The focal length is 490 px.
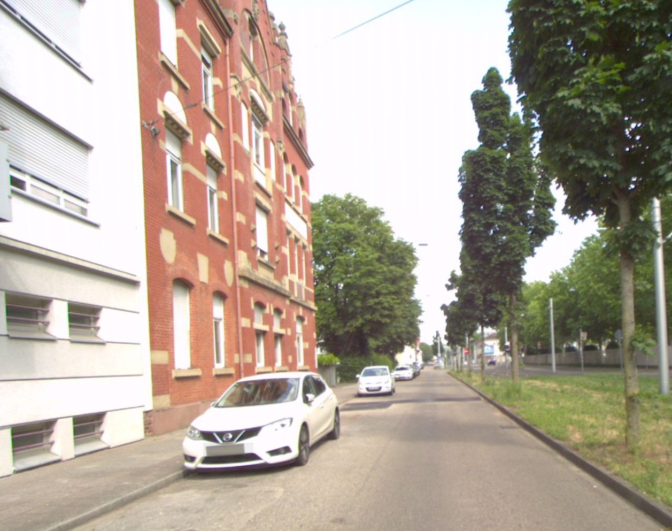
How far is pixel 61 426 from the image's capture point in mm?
9235

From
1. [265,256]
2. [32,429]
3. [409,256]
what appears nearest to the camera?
[32,429]

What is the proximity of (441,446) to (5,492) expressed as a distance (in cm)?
678

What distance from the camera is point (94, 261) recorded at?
10875 mm

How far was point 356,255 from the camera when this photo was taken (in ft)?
135

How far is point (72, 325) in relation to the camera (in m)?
10.3

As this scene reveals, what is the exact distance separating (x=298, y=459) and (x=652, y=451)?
521cm

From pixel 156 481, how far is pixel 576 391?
52.6 ft

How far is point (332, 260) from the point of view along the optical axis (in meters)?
43.4

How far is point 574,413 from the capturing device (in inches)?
442

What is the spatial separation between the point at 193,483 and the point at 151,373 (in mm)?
5313

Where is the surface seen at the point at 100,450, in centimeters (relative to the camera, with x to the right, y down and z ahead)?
(-445, 364, 1013)

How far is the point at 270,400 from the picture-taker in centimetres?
1048

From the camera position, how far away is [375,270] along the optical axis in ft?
153

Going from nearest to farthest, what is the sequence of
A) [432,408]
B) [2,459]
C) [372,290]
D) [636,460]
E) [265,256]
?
[636,460]
[2,459]
[432,408]
[265,256]
[372,290]

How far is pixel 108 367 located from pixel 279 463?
5109 mm

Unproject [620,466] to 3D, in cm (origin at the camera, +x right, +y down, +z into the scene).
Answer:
(367, 253, 536)

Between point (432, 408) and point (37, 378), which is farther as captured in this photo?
point (432, 408)

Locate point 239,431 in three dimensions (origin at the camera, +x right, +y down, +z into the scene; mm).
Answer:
(-1362, 2434, 7279)

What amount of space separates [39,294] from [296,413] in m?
4.72

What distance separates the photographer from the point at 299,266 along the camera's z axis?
26.1m

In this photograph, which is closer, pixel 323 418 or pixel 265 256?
pixel 323 418

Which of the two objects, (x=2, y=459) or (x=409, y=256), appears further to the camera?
(x=409, y=256)
